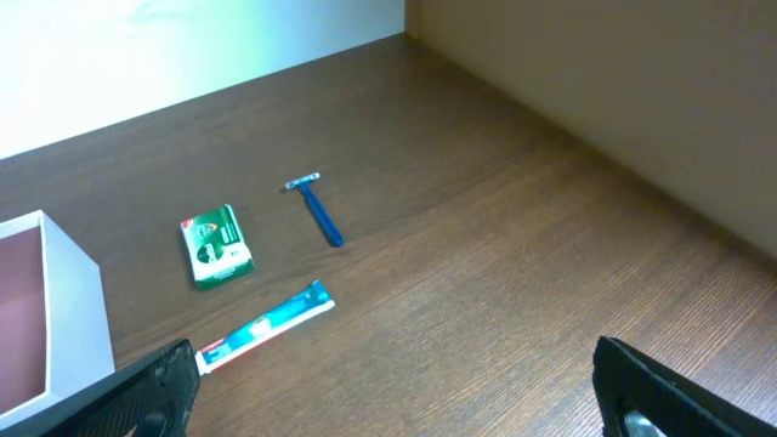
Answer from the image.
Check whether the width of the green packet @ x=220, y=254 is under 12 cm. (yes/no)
Yes

